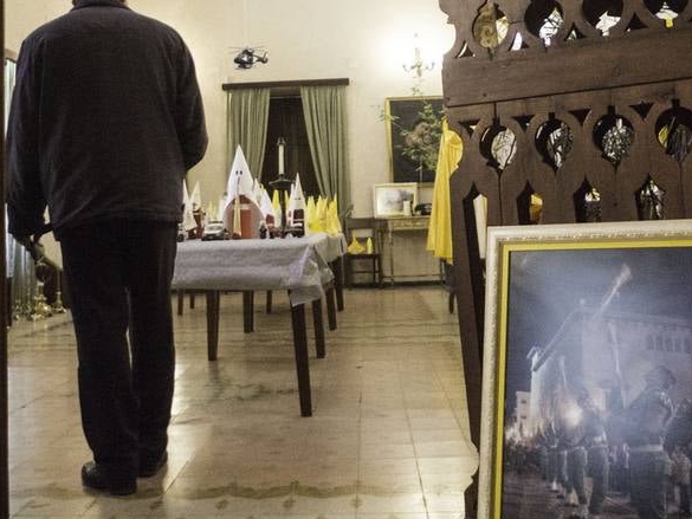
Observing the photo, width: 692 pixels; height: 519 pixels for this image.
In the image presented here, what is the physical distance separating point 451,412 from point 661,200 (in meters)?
1.98

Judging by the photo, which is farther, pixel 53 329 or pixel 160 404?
pixel 53 329

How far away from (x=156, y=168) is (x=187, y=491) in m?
1.03

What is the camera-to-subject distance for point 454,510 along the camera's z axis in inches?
105

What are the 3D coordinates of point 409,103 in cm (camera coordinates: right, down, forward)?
(80, -202, 1142)

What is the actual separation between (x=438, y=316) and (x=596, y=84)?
5728mm

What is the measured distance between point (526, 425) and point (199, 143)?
5.11 feet

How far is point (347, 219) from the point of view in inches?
451

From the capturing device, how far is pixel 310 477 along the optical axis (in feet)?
9.89

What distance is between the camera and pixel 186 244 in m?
4.23

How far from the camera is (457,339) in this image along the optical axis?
6.17 metres

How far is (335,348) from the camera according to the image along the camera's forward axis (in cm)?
598

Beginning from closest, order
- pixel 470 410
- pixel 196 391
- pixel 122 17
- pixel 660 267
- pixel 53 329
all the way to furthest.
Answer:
1. pixel 660 267
2. pixel 470 410
3. pixel 122 17
4. pixel 196 391
5. pixel 53 329

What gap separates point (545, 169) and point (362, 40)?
972cm

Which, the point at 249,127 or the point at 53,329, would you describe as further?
the point at 249,127

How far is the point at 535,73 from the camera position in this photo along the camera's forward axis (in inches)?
85.9

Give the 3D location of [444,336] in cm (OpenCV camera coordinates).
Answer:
(66, 51, 642)

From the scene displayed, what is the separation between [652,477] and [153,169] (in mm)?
1661

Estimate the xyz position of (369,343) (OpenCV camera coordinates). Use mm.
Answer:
(142, 552, 6191)

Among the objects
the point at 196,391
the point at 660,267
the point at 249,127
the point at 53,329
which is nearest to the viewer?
the point at 660,267

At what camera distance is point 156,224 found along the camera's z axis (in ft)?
9.39

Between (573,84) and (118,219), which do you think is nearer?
(573,84)

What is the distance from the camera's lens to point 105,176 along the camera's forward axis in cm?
273
